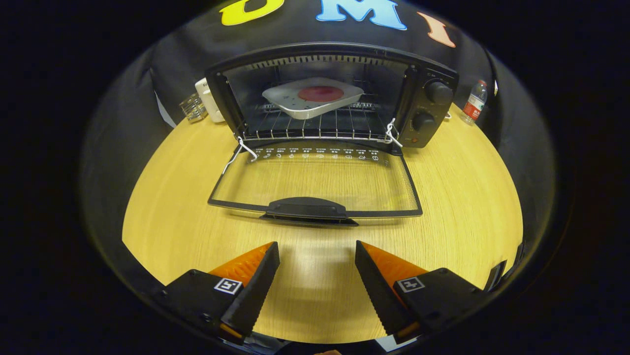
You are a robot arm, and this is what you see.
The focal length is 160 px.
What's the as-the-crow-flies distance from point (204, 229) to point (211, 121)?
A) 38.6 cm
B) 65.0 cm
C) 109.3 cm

A) 38.6 cm

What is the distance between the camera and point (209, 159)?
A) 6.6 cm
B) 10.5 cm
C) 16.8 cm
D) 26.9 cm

D) 26.9 cm

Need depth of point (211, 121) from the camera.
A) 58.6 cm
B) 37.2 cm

B) 37.2 cm

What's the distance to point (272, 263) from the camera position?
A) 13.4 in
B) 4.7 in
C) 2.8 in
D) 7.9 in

B) 4.7 in

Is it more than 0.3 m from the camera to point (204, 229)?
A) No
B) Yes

A) No

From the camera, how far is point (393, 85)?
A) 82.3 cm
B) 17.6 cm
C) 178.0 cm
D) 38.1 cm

B) 17.6 cm

